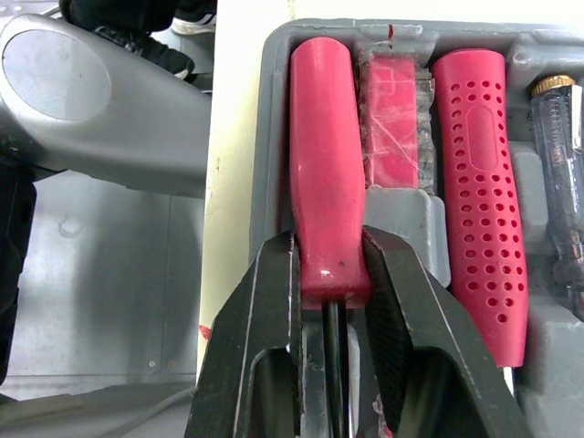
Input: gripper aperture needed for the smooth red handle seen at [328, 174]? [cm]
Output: about 2.0 centimetres
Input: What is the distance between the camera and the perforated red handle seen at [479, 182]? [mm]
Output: about 106 millimetres
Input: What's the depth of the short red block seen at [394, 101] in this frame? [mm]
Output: about 113 millimetres
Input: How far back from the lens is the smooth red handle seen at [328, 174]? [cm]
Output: about 9.3 centimetres
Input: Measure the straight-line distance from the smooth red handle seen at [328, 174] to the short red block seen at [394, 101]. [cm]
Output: about 4.0 centimetres
